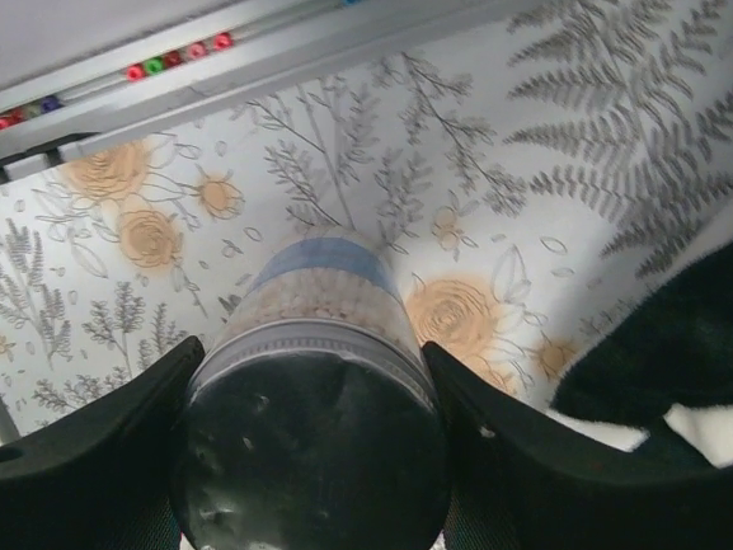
depth of the blue-banded jar near <322, 281>
=> 0.136 metres
Compare the depth of the point at <440, 95> and the point at <348, 441>. Which is farther?
=> the point at <440, 95>
I want the one farther from the camera, the point at <203, 447> or the point at <581, 48>.
=> the point at <581, 48>
